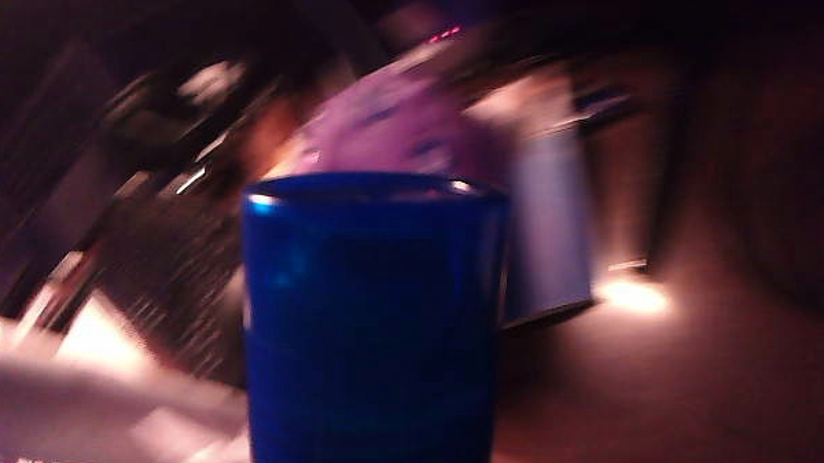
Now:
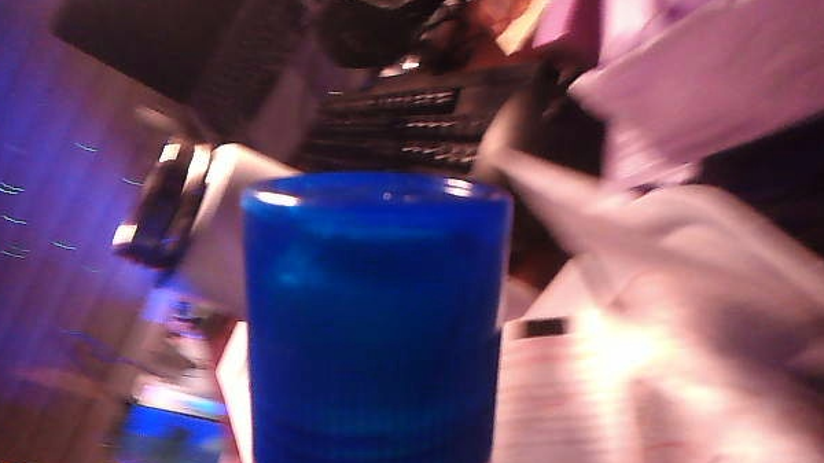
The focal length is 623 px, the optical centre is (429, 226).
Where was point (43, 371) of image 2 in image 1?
out of view
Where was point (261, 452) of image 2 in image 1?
on the gripper
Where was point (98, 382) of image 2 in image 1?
out of view
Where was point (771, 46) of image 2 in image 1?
hidden
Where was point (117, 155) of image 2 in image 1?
out of view
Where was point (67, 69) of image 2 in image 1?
out of view
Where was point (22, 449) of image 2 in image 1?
out of view
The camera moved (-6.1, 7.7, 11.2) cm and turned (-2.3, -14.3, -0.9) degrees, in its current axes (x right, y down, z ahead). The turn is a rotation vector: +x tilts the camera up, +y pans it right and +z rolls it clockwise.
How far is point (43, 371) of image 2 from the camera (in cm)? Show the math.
Match in image 1: out of view, so can't triangulate
Estimated depth ≈ 120.3 cm
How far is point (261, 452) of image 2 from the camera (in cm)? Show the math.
Match in image 1: it moves with the camera, so can't triangulate
Estimated depth ≈ 7.9 cm
